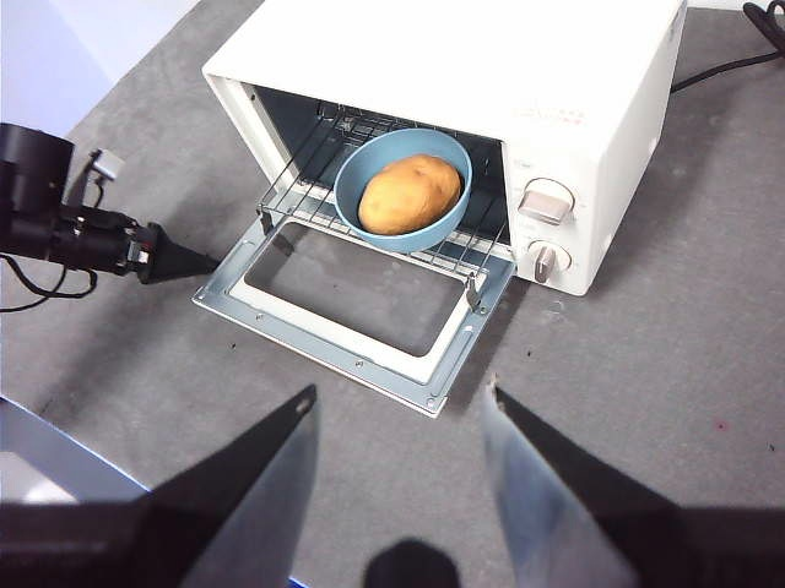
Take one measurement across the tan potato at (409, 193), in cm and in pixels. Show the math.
Actual size: about 9.2 cm
Edge pixels: (359, 219), (457, 170)
Size in pixels = sqrt((457 - 359)^2 + (219 - 170)^2) = 110 px
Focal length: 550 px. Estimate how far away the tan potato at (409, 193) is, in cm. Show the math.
Depth = focal length * actual size / size in pixels = 550 * 9.2 / 110 = 46.0 cm
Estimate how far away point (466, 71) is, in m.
0.41
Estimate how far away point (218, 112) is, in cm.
80.4
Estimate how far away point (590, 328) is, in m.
0.51
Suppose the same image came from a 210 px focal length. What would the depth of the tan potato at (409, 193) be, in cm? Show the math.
Depth = focal length * actual size / size in pixels = 210 * 9.2 / 110 = 17.6 cm
